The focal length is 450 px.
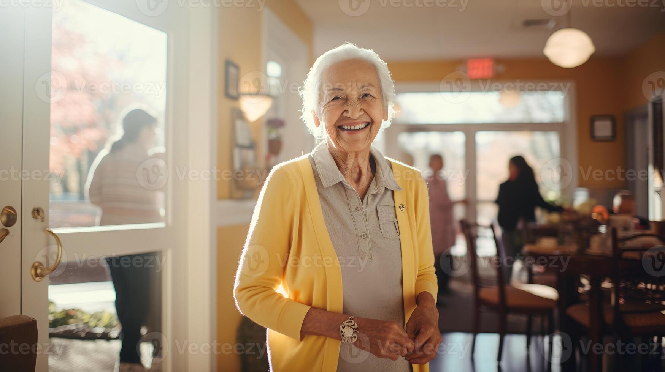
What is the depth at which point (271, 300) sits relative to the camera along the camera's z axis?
112 centimetres

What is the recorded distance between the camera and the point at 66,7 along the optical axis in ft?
5.98

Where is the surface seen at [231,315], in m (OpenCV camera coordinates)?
(-0.66, 0.84, 2.91)

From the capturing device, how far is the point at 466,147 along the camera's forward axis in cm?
661

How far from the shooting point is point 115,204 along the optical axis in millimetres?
2100

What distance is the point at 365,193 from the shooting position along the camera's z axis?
1318 mm

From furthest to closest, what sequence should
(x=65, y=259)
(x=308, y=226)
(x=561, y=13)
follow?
(x=561, y=13) → (x=65, y=259) → (x=308, y=226)

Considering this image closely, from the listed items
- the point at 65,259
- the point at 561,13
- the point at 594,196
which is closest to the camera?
the point at 65,259

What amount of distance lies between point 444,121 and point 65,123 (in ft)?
18.3

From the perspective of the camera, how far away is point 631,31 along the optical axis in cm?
512

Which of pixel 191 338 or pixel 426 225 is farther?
pixel 191 338

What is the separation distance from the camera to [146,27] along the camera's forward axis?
7.66ft

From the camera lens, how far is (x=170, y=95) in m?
2.50

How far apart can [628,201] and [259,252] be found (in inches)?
141

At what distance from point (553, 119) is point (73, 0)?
20.6 ft

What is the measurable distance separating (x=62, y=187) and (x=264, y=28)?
7.15 ft

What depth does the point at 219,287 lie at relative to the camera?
2723mm

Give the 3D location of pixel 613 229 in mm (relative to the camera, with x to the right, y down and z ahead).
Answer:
(1554, 241, 2475)

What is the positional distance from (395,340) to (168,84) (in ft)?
6.65

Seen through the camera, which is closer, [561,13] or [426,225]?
[426,225]

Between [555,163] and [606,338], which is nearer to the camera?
[606,338]

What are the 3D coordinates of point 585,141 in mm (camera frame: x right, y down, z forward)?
(3546, -626, 6258)

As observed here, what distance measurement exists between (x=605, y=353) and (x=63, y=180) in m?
3.20
